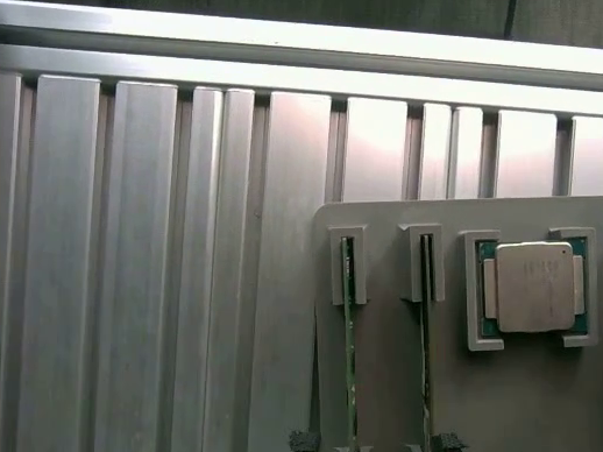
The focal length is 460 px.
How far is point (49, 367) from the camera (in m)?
0.228
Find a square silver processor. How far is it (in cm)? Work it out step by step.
Pixel: (534, 272)
Endpoints: (535, 242), (535, 331)
Apparent size = 331 - 242 = 89 px
Actual size ≈ 4.3 cm
Distance from the camera = focal length · actual size / apparent size = 460 · 4.3 / 89 = 22.2 cm
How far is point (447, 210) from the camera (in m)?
0.232
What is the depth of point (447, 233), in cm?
23.2
